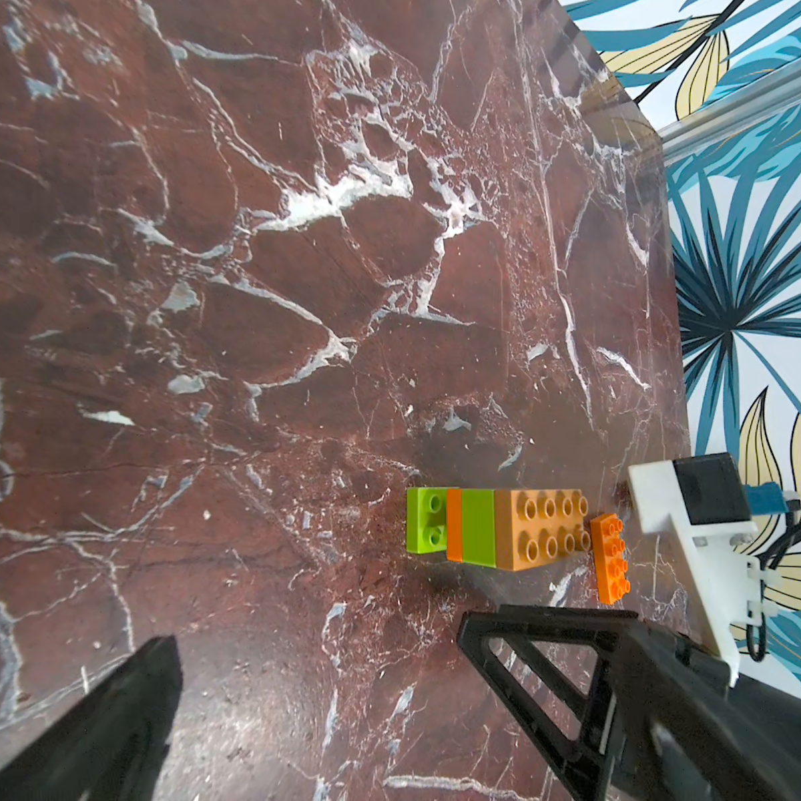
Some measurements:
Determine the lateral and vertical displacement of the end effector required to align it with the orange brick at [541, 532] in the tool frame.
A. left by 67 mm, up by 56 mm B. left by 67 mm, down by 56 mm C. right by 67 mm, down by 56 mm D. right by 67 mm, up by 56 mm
C. right by 67 mm, down by 56 mm
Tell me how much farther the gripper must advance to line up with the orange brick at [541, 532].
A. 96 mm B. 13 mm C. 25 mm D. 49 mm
A. 96 mm
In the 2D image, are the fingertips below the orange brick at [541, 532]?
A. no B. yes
B. yes
